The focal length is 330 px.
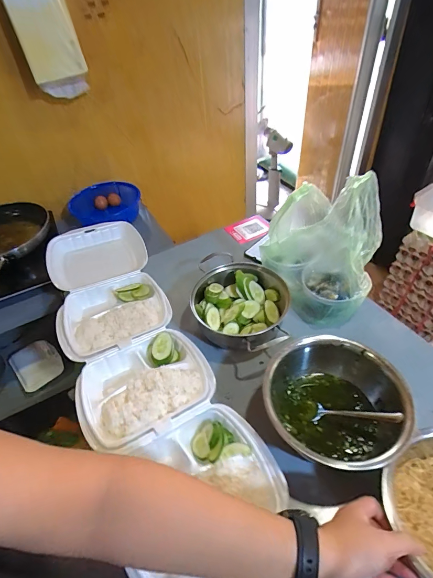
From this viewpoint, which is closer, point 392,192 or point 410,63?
point 410,63

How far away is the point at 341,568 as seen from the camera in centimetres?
31.1

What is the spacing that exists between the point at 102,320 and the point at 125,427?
0.25 m

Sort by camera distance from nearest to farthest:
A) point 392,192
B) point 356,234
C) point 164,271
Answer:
point 356,234
point 164,271
point 392,192

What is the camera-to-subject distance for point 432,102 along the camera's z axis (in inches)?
56.20

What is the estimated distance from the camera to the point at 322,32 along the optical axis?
79.68 inches

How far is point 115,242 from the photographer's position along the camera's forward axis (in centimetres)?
87.9

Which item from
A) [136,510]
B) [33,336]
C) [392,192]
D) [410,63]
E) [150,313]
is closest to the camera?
[136,510]

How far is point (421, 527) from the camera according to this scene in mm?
401

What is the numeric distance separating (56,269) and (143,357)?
0.39 metres

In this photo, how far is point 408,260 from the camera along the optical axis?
152.8 cm

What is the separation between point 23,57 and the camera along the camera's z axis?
2.274 feet

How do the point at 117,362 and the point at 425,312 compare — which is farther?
the point at 425,312

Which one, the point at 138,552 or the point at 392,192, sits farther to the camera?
the point at 392,192

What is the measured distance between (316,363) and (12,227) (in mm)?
957

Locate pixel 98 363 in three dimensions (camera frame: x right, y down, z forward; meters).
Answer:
(-0.223, 0.141, 0.624)

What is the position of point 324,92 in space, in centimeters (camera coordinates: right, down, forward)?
(74.1, -135.4, 227.0)

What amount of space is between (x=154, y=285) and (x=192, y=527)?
52.6cm

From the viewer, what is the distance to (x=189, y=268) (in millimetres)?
869

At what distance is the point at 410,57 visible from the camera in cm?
149.6

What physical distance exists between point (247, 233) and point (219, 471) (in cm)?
66.8

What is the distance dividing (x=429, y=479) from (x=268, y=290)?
418 mm

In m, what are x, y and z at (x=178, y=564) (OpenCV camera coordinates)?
(-0.036, 0.260, 0.312)
